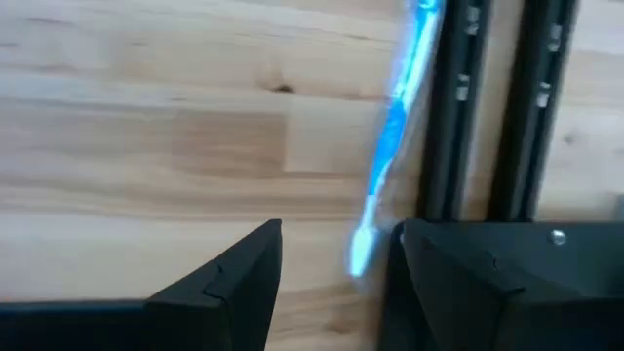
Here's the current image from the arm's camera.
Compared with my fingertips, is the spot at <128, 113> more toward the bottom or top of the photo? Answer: top
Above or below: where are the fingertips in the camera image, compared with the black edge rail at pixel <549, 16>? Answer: below
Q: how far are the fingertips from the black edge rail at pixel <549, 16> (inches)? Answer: 7.9
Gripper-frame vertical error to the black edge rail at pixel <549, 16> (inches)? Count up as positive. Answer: 3.2
